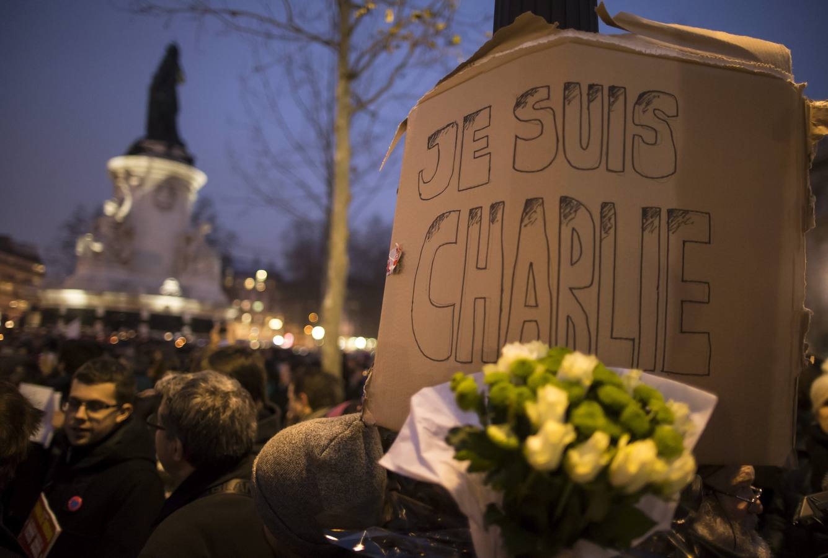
[request] Farther one, point column 477, row 116 or the bouquet of flowers located at column 570, row 448?
[reply] point column 477, row 116
[request] Farther one, point column 650, row 277 or the eyeglass frame located at column 86, row 405?
[reply] eyeglass frame located at column 86, row 405
[request] Farther one, point column 657, row 361 or point column 124, row 415?
[reply] point column 124, row 415
[request] Estimate how far the eyeglass frame located at column 86, row 405 lies from the bouquet of flowers located at column 570, row 448 in the physical scene. In centimetres, please.
[reply] 140.0
[request] What's the as-the-crow-flies distance from point column 650, row 277 to point column 477, row 116, in centimetres?
[reply] 30.6
